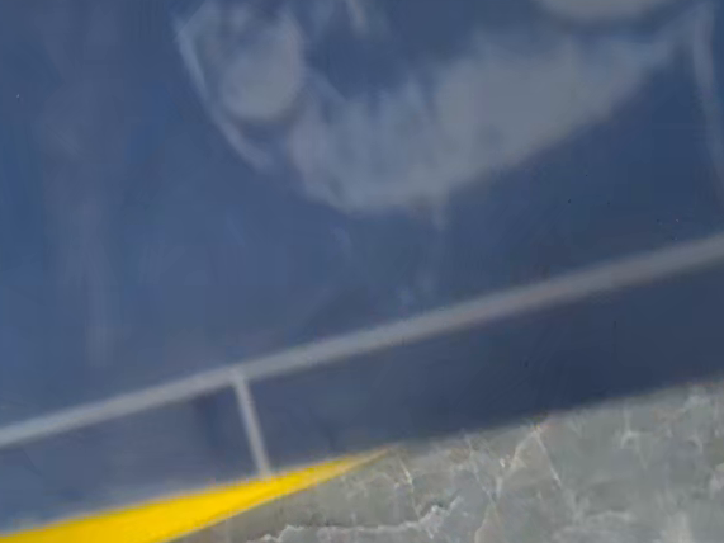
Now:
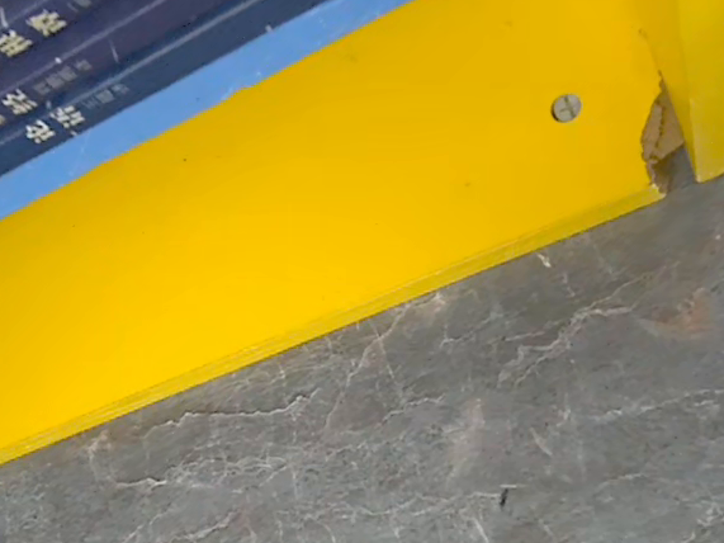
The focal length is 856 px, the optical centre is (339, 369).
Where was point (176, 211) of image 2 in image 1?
hidden
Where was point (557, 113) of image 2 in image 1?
out of view
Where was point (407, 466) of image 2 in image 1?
out of view
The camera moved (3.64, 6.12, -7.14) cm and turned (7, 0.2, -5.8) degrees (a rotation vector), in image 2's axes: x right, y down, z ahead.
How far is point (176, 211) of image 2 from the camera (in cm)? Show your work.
In image 1: hidden, so can't triangulate
Depth by eye ≈ 34.4 cm
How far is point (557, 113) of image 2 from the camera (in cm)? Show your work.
In image 1: out of view, so can't triangulate
Depth by eye ≈ 28.4 cm
